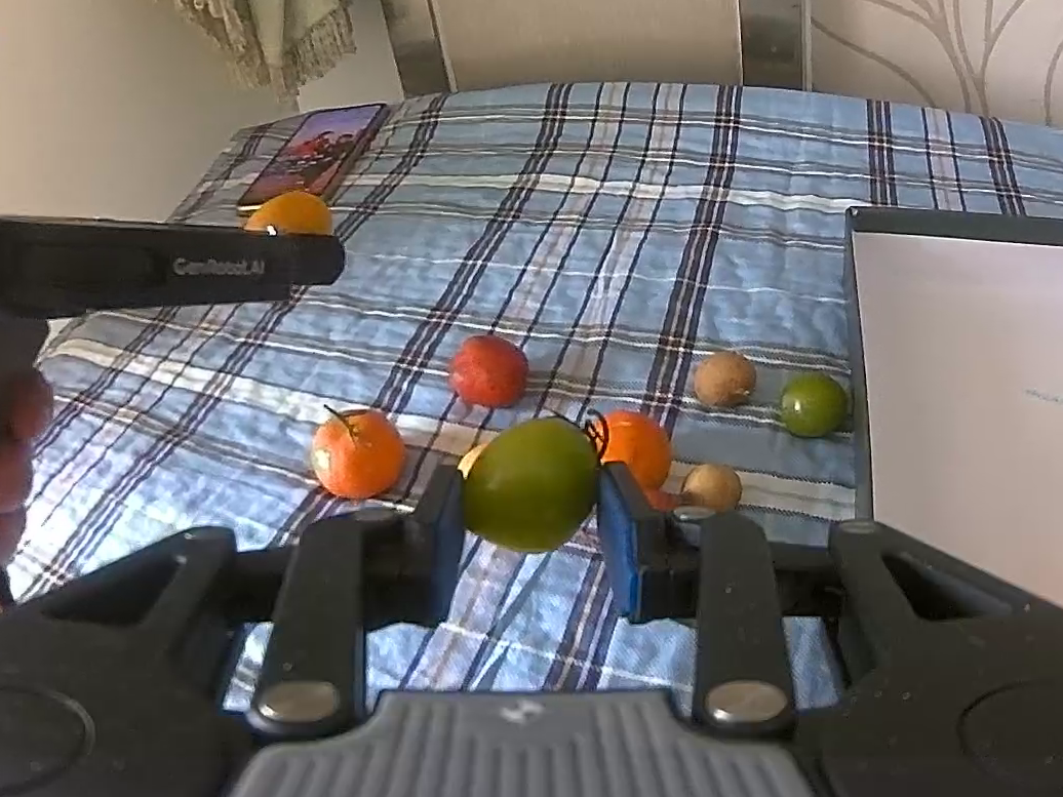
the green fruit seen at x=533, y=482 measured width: 22mm
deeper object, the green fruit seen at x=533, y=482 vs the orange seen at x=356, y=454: the orange
